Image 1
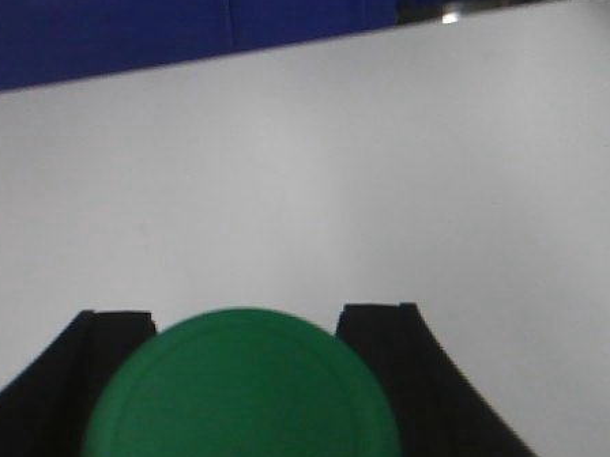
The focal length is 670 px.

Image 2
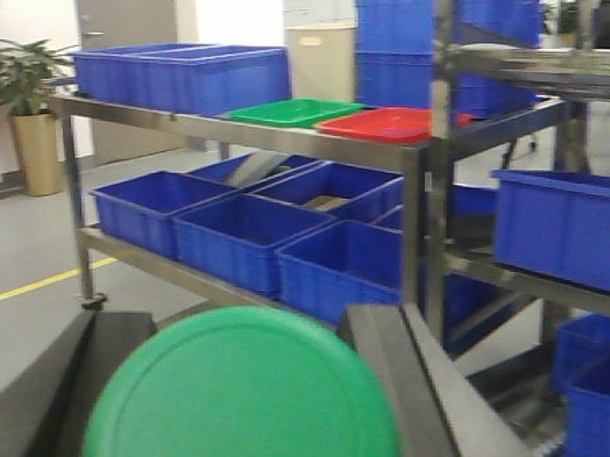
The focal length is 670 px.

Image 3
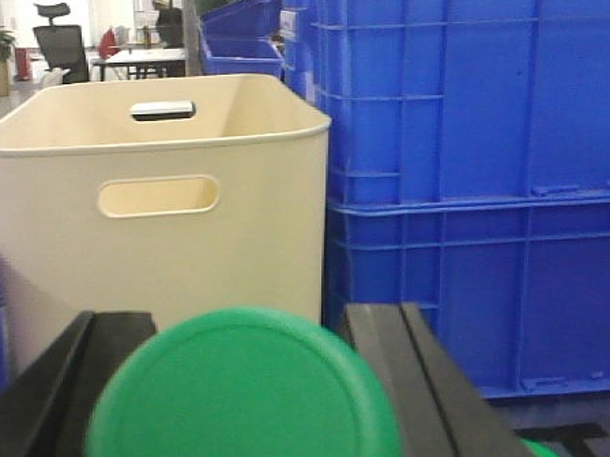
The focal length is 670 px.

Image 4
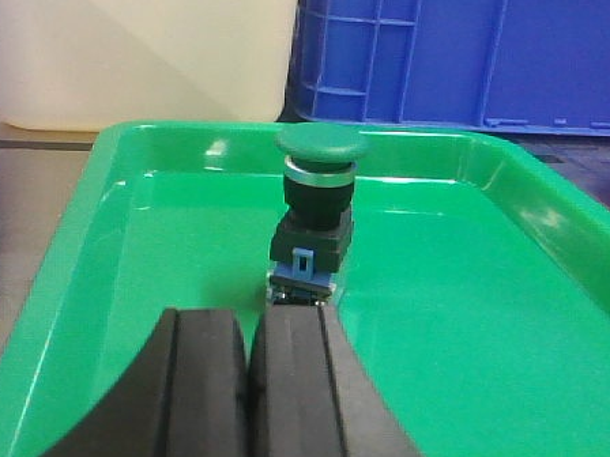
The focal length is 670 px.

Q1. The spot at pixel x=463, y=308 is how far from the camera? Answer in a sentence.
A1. That's 30.5 cm.

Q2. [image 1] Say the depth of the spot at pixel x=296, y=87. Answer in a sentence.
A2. The camera is 39.4 cm from the spot at pixel x=296, y=87.

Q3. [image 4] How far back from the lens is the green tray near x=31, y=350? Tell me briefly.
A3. About 20.3 cm from the camera.

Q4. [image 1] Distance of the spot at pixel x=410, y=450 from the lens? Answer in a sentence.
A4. That's 8.5 cm.

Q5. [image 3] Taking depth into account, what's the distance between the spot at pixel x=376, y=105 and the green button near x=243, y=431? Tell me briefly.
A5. About 41.5 cm.

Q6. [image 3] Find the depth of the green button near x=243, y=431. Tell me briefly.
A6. About 7.7 cm.

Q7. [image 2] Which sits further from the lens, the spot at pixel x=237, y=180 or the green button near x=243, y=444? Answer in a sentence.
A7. The spot at pixel x=237, y=180 is farther.

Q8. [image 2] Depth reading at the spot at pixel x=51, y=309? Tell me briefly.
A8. 271.0 cm or so.

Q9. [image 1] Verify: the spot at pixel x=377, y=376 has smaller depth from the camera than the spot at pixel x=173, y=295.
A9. Yep

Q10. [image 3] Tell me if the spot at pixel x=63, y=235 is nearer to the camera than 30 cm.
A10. Nope

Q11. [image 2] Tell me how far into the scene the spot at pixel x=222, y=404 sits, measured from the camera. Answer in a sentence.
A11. It's 7.5 cm away.

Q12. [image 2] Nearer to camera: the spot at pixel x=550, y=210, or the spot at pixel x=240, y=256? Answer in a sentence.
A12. It looks like the spot at pixel x=550, y=210 is nearer.

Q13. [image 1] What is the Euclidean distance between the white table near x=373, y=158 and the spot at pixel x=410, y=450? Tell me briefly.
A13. 27.3 cm or so.

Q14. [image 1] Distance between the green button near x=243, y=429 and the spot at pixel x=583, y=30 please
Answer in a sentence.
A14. They're about 41.9 cm apart.

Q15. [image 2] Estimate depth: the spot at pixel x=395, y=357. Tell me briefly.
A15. Estimated at 9.9 cm.

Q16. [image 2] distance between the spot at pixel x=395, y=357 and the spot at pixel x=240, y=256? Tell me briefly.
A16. 180.9 cm

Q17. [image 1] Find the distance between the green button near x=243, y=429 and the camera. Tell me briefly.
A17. Maybe 8.4 cm.

